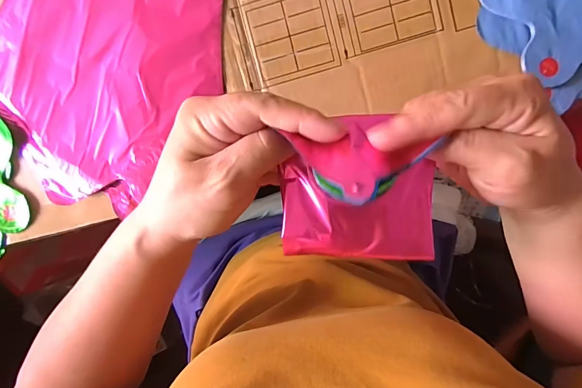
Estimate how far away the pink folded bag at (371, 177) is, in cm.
18.8
